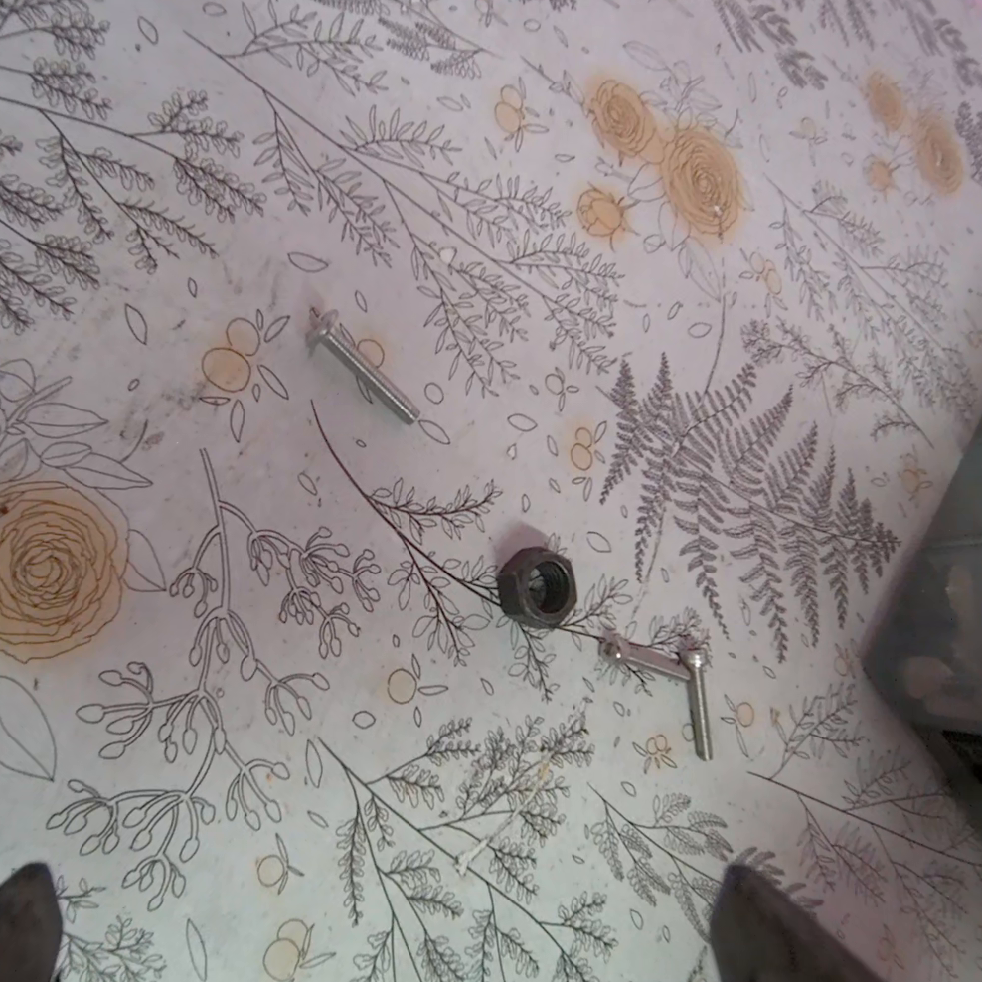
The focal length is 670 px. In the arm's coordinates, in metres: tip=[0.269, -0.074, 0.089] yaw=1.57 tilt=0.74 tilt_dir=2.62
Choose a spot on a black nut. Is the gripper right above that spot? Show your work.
Black nut: pixel (539, 574)
Where the gripper would land: (261, 773)
Offset right in the picture ≈ 0.082 m
Offset up in the picture ≈ 0.049 m
Picture right, in the arm's axes = (cos(yaw), sin(yaw)) = (cos(1.57), sin(1.57)) = (0.001, 1.000)
Picture up, in the arm's axes = (-sin(yaw), cos(yaw)) = (-1.000, 0.001)
Move = offset right × picture right + offset up × picture up = 0.082 × (0.001, 1.000) + 0.049 × (-1.000, 0.001) = (-0.049, 0.082) m
Target = tip + move = (0.269, -0.074) + (-0.049, 0.082) = (0.220, 0.008) m
Distance to move = √((-0.049)² + 0.082²) = 0.096 m
Lined up (within 0.02 m)? 0.096 ≥ 0.02, so no
